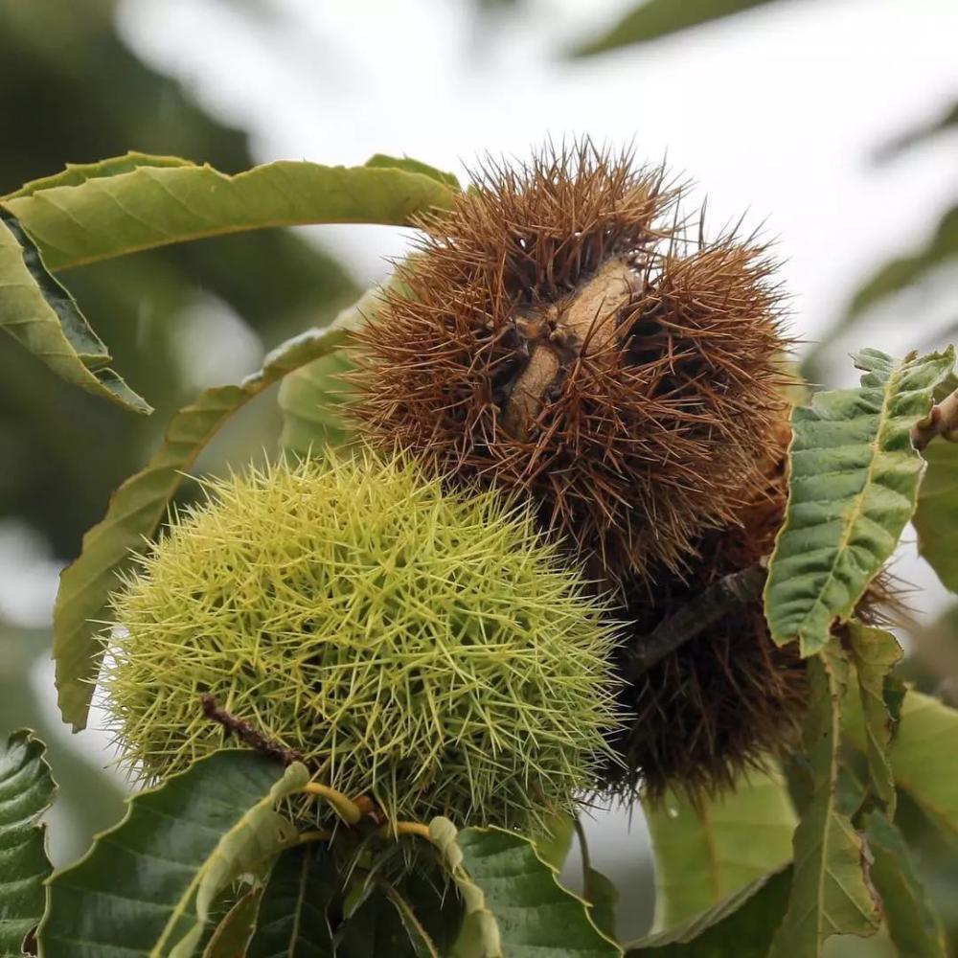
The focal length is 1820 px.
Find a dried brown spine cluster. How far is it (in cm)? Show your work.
Position in the image: (582, 358)
Edge pixels: (421, 243), (755, 481)
Size in pixels = sqrt((755 - 421)^2 + (481 - 243)^2) = 410 px
Actual size ≈ 6.4 cm
Depth = focal length * actual size / size in pixels = 1820 * 6.4 / 410 = 28.4 cm
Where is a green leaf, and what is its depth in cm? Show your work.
Position in the image: (148, 514)
Edge pixels: (59, 704), (332, 325)
Size in pixels = sqrt((332 - 59)^2 + (704 - 325)^2) = 467 px
Actual size ≈ 8.0 cm
Depth = focal length * actual size / size in pixels = 1820 * 8.0 / 467 = 31.2 cm
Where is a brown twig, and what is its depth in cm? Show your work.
Position in the image: (695, 618)
Edge pixels: (626, 667), (764, 568)
Size in pixels = sqrt((764 - 626)^2 + (667 - 568)^2) = 170 px
Actual size ≈ 2.7 cm
Depth = focal length * actual size / size in pixels = 1820 * 2.7 / 170 = 28.9 cm
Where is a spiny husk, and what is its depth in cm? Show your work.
Position in the image: (367, 643)
Edge pixels: (118, 593), (612, 693)
Size in pixels = sqrt((612 - 118)^2 + (693 - 593)^2) = 504 px
Actual size ≈ 7.1 cm
Depth = focal length * actual size / size in pixels = 1820 * 7.1 / 504 = 25.6 cm
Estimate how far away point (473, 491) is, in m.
0.279
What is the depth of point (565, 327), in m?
0.282
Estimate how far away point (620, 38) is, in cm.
34.4
